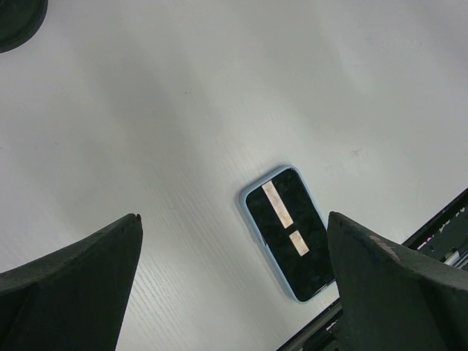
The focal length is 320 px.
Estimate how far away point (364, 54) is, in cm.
39.0
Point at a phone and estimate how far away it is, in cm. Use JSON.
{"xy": [288, 226], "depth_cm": 35.2}
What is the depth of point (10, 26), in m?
0.259
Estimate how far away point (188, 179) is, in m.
0.324
